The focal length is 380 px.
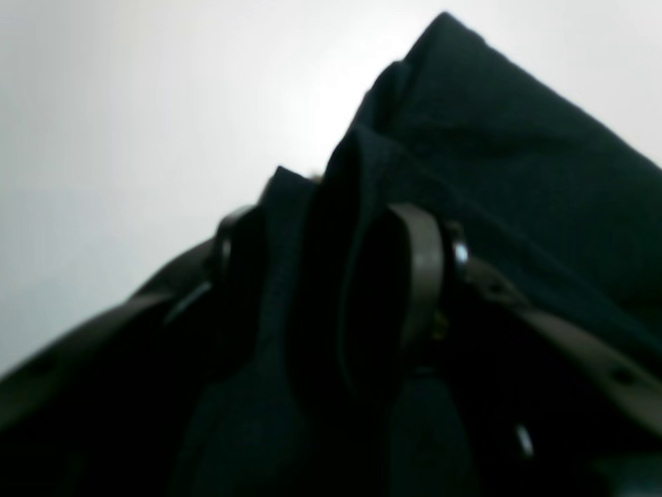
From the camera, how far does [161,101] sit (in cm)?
14.9

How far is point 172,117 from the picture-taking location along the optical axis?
0.149 meters

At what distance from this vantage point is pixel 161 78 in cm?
14.9

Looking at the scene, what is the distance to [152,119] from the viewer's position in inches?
5.83

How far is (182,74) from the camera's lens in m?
0.151

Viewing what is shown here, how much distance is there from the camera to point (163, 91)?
149 mm
